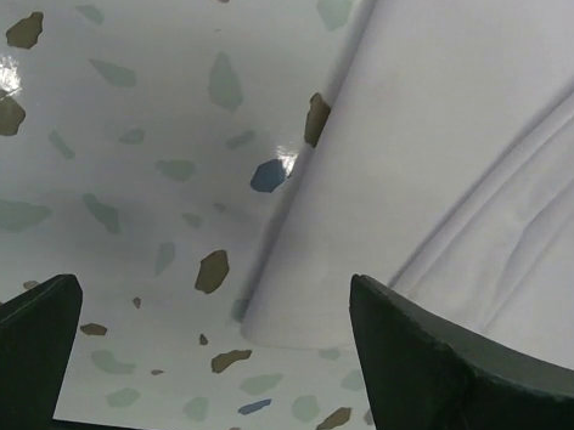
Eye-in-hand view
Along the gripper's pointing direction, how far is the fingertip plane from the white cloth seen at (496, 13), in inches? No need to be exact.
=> Approximately 3 inches.
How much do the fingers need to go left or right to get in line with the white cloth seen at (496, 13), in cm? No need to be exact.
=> Estimate: 10 centimetres right.
